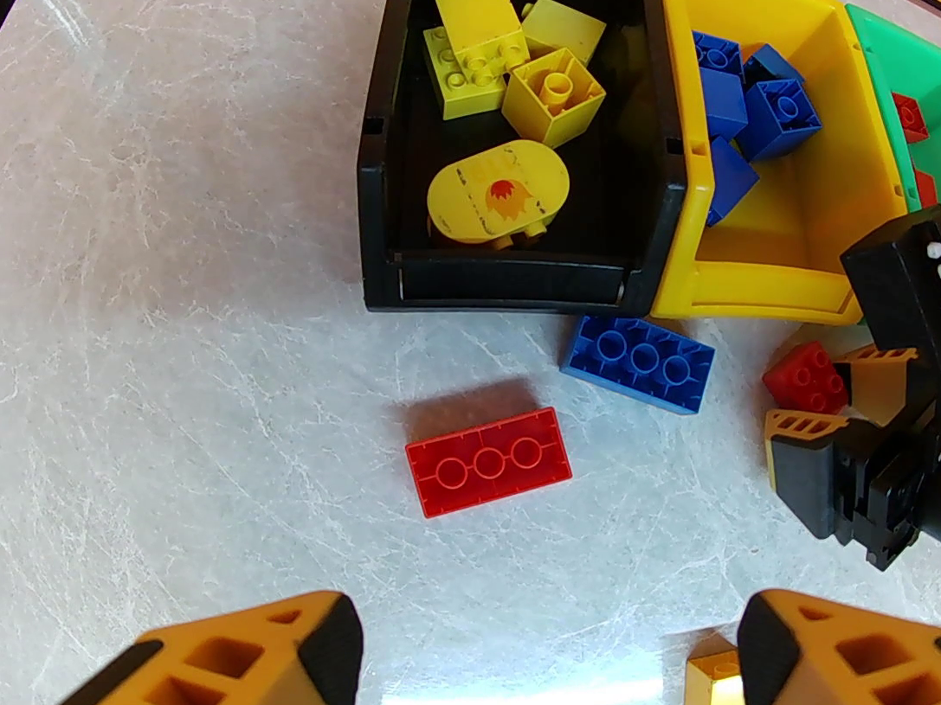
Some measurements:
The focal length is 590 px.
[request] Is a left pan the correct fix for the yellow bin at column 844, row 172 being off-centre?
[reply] no
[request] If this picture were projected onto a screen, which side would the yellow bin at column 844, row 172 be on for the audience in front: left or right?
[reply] right
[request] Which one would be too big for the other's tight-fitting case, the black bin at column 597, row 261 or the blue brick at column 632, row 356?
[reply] the black bin
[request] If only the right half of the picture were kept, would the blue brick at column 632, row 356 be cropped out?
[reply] no
